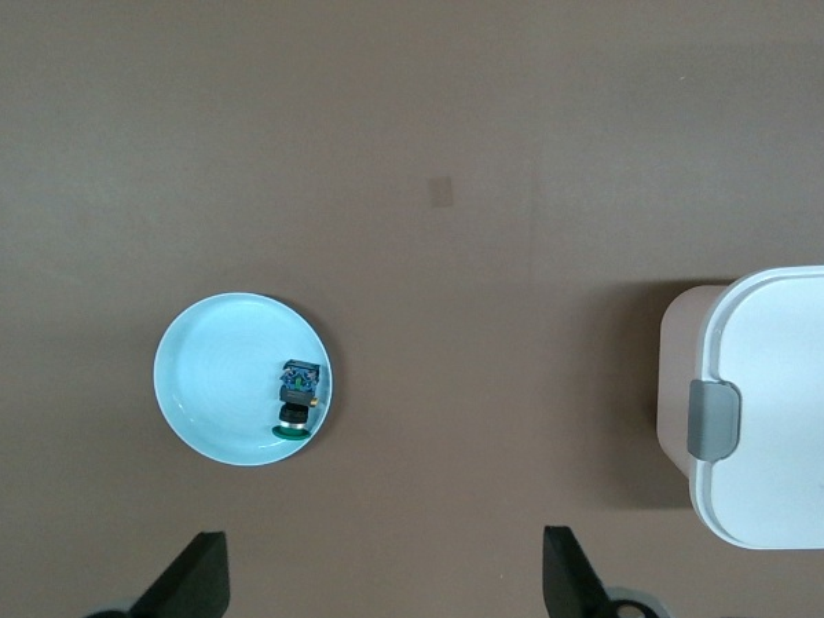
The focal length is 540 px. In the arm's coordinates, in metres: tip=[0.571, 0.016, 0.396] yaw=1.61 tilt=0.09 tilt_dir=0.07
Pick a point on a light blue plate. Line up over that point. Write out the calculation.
Light blue plate: pixel (223, 351)
Spot straight below the gripper: (411, 328)
Gap right in the picture ≈ -0.200 m
Gap up in the picture ≈ -0.020 m
Picture right, in the arm's axes = (cos(yaw), sin(yaw)) = (cos(1.61), sin(1.61)) = (-0.039, 0.999)
Picture up, in the arm's axes = (-sin(yaw), cos(yaw)) = (-0.999, -0.039)
Move = gap right * picture right + gap up * picture up = -0.200 * (-0.039, 0.999) + (-0.020) * (-0.999, -0.039) = (0.028, -0.199) m
New position = tip + move = (0.571, 0.016) + (0.028, -0.199) = (0.599, -0.183) m
Distance to move = sqrt(0.028^2 + (-0.199)^2) = 0.201 m
Lined up already (within 0.02 m)? 0.201 >= 0.02, so no
